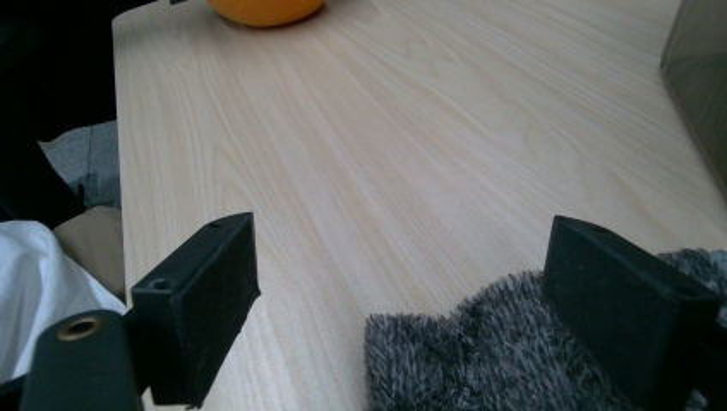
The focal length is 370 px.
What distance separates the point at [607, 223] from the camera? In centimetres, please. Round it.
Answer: 18 cm.
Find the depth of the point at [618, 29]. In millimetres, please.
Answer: 280 mm.
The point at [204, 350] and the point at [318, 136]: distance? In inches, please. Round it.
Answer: 8 in.
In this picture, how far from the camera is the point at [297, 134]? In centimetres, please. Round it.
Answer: 26 cm.
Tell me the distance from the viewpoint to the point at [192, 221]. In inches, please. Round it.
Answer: 9 in.
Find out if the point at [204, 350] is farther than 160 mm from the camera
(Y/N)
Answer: N.
